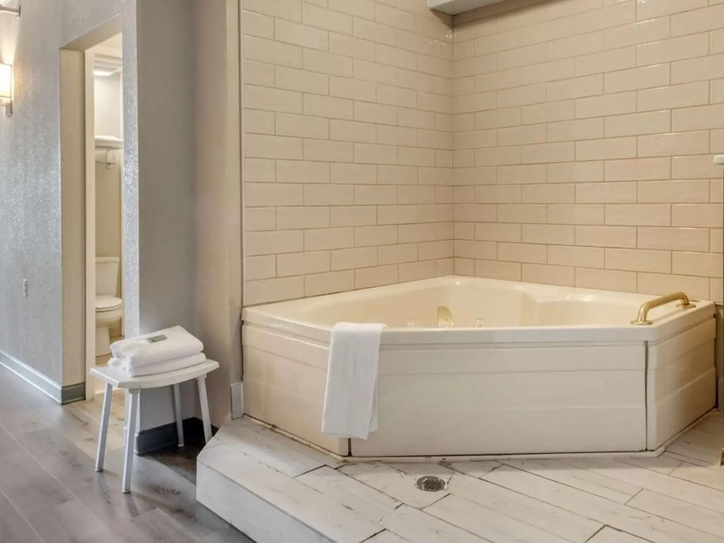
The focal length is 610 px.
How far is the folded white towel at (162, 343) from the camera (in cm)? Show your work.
Edges: (113, 357), (197, 338)
Physical size ≈ 34.1 cm
Size in pixels = √((197 - 113)² + (357 - 338)²) = 86 px
Distance = focal length · physical size / size in pixels = 610 · 34.1 / 86 = 241.9 cm
